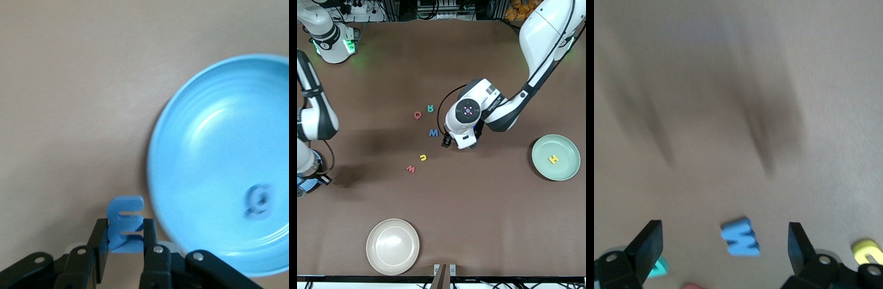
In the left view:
**In the real world, how wide is the small blue letter @ (125, 223)? (in centimetres) Just the number.**
2.2

**How long is the small blue letter @ (125, 223), measured along its longest visible side? (in centimetres) Just the number.**
3.6

**Could you check which is nearer to the camera, the sky-blue plate @ (211, 151) or the small blue letter @ (125, 223)?**
small blue letter

